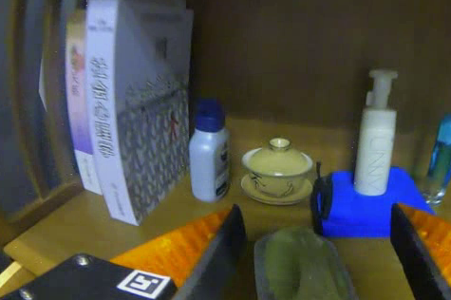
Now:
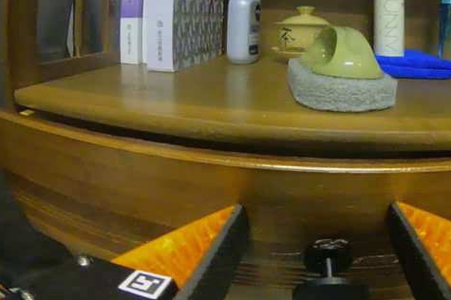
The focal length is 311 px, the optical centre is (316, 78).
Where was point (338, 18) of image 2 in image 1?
[318, 139]
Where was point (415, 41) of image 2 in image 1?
[402, 157]
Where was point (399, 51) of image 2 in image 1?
[381, 188]
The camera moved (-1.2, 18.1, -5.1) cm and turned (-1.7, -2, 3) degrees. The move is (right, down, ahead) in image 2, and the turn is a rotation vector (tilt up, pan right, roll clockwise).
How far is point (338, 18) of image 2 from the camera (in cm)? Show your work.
Match in image 1: (318, 139)
Lens distortion: too large to triangulate
Depth by eye: about 48.5 cm
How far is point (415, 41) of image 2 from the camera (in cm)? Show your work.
Match in image 1: (402, 157)
Lens distortion: too large to triangulate
Depth by eye: about 49.2 cm
